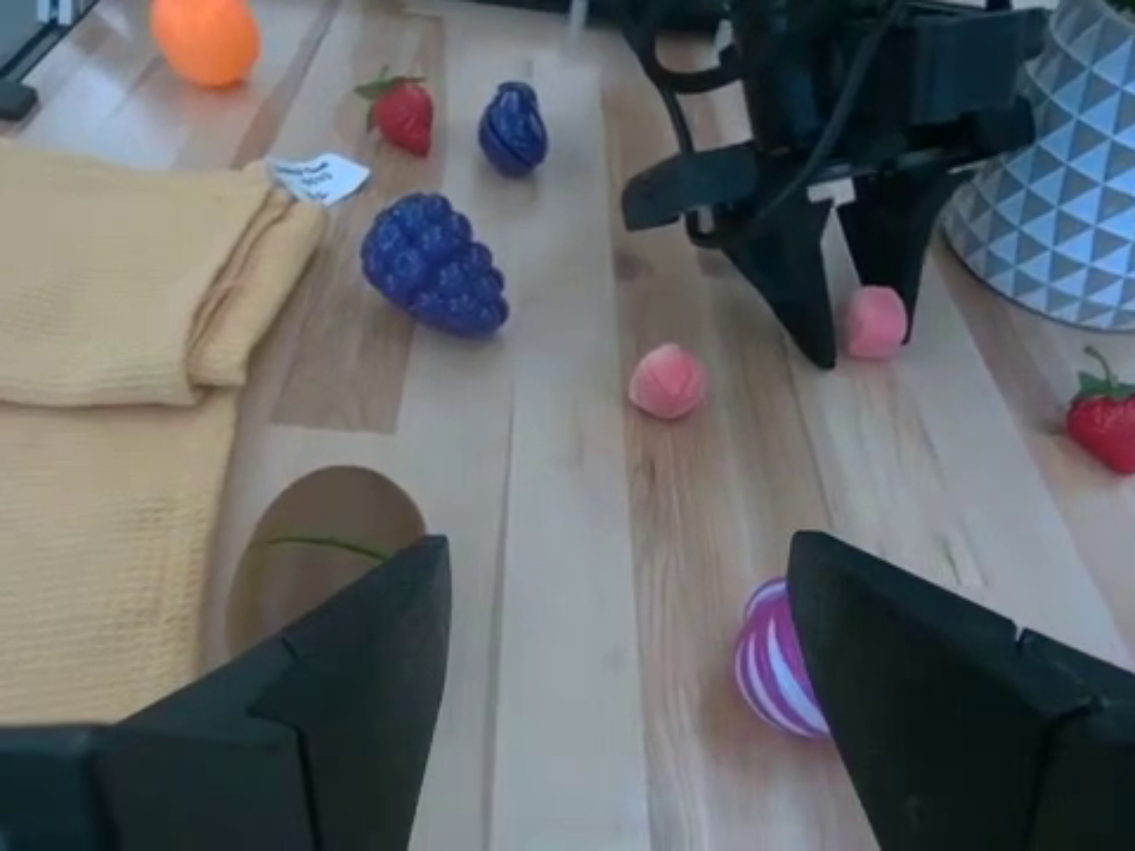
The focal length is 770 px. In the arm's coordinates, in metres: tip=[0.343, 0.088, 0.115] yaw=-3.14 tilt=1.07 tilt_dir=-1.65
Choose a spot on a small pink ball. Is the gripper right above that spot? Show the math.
Small pink ball: pixel (670, 369)
Going straight down, the gripper lands at: (518, 812)
Error right in the image: about 0.051 m
Error up in the image: about 0.153 m
Image right, in the arm's axes = (cos(yaw), sin(yaw)) = (cos(-3.14), sin(-3.14)) = (-1.000, -0.002)
Image up, in the arm's axes = (-sin(yaw), cos(yaw)) = (0.002, -1.000)
Move = error right * image right + error up * image up = 0.051 * (-1.000, -0.002) + 0.153 * (0.002, -1.000) = (-0.051, -0.153) m
Goal = tip + move = (0.343, 0.088) + (-0.051, -0.153) = (0.292, -0.065) m
Distance to move = sqrt((-0.051)^2 + (-0.153)^2) = 0.161 m
Lined up (within 0.02 m)? 0.161 >= 0.02, so no
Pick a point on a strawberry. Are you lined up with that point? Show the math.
Strawberry: pixel (1117, 410)
Going straight down, the gripper lands at: (518, 812)
Error right in the image: about 0.237 m
Error up in the image: about 0.153 m
Image right, in the arm's axes = (cos(yaw), sin(yaw)) = (cos(-3.14), sin(-3.14)) = (-1.000, -0.002)
Image up, in the arm's axes = (-sin(yaw), cos(yaw)) = (0.002, -1.000)
Move = error right * image right + error up * image up = 0.237 * (-1.000, -0.002) + 0.153 * (0.002, -1.000) = (-0.237, -0.153) m
Goal = tip + move = (0.343, 0.088) + (-0.237, -0.153) = (0.106, -0.065) m
Distance to move = sqrt((-0.237)^2 + (-0.153)^2) = 0.282 m
Lined up (within 0.02 m)? 0.282 >= 0.02, so no
